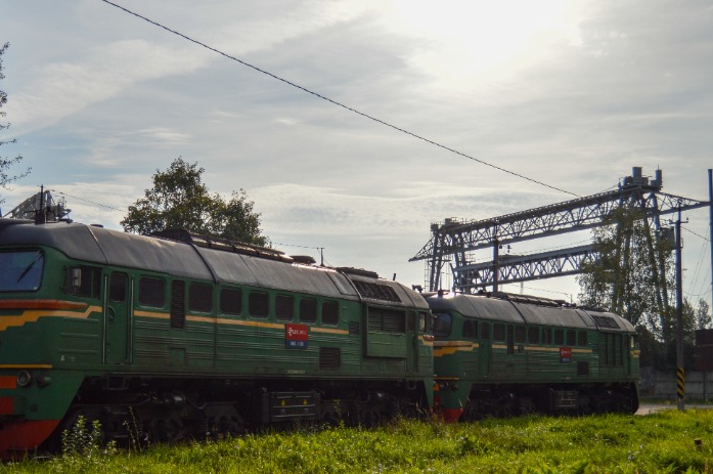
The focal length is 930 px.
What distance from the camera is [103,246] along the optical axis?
14.6 m

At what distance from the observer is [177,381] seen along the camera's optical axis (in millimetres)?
15945

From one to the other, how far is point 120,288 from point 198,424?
345 cm

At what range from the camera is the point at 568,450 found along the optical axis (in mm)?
15582

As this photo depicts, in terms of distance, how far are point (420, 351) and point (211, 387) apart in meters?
7.70

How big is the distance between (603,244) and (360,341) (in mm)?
38931

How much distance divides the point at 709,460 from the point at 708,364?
45.9 metres

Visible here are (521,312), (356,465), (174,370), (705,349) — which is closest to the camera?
(356,465)

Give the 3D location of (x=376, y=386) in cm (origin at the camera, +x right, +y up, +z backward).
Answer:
(48, -354, -2209)

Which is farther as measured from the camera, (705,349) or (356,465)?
(705,349)

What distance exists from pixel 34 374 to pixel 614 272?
148ft

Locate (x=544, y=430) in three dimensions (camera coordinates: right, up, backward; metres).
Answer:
(3.82, -3.94, -19.14)

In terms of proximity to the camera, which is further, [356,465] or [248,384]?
[248,384]

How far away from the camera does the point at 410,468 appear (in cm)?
1242

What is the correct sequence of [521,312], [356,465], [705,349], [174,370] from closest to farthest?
[356,465] < [174,370] < [521,312] < [705,349]

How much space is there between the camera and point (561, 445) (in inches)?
665

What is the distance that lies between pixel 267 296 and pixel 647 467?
8353mm

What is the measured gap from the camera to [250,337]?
17466 mm

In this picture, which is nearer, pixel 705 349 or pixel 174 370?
pixel 174 370

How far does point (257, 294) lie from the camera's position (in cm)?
1785

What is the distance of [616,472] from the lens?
10.9 meters

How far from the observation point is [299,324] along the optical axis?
18.9 meters

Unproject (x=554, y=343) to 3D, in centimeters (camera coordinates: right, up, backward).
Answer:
(631, -340, -3004)
